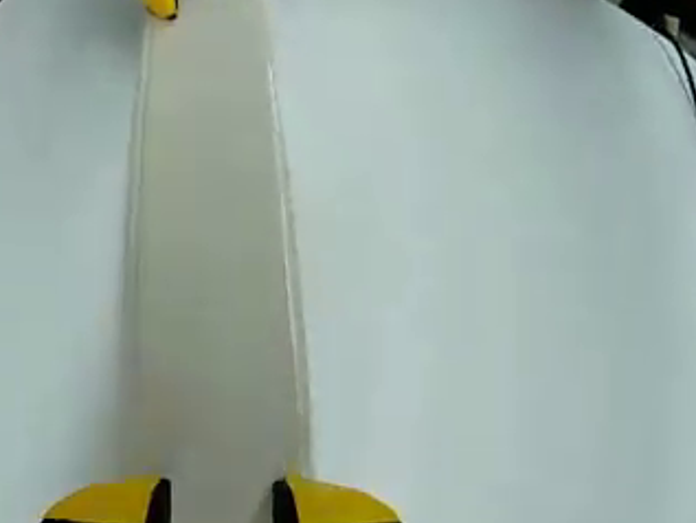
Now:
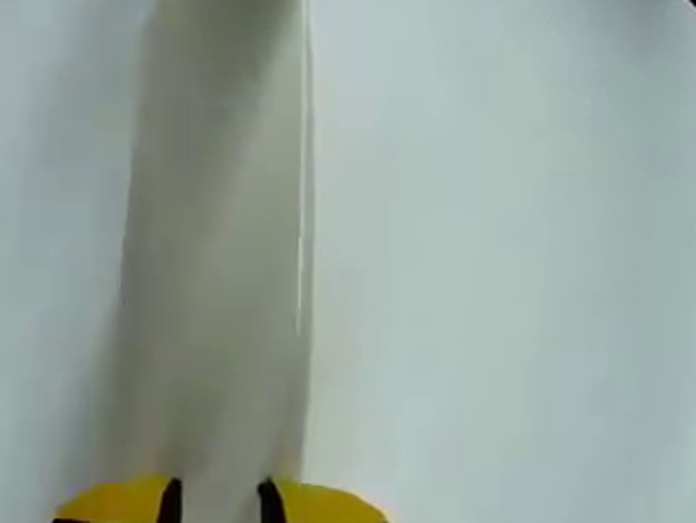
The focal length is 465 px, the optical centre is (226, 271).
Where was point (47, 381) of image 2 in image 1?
[51, 394]
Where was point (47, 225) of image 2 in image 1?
[47, 254]
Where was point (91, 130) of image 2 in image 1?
[83, 173]
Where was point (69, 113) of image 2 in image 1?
[63, 159]
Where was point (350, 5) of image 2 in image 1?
[301, 54]
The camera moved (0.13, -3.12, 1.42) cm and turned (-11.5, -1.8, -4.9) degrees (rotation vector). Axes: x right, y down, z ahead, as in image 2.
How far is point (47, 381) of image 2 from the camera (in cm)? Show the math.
Match in image 1: (51, 394)
Lens distortion: too large to triangulate
Estimated depth ~ 15.1 cm
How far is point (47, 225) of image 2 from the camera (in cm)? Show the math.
Match in image 1: (47, 254)
Lens distortion: too large to triangulate
Estimated depth ~ 16.1 cm
